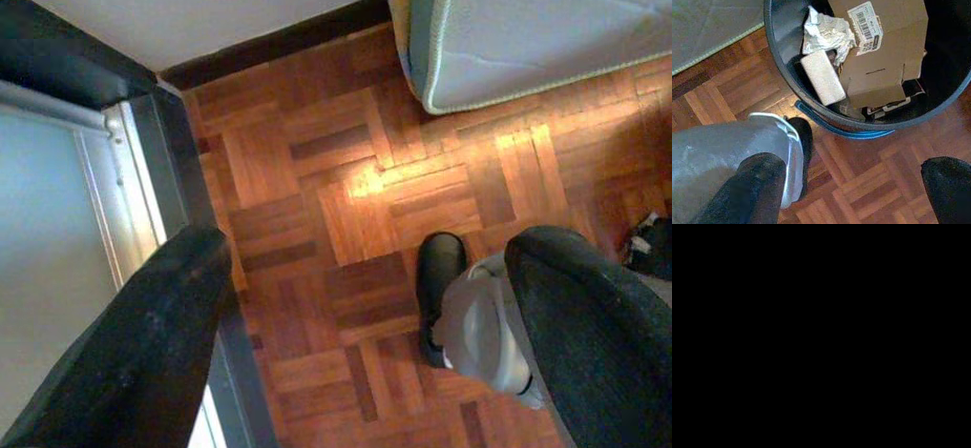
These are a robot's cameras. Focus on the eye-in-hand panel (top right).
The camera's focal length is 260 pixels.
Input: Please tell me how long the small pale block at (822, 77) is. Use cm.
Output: 8.0cm
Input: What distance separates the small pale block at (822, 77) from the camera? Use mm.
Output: 408mm
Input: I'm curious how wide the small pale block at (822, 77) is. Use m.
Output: 0.041m
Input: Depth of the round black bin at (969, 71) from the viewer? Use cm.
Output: 33.8cm
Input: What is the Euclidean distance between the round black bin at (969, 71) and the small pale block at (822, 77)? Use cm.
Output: 21.0cm
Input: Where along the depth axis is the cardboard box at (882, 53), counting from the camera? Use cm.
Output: 44.0cm
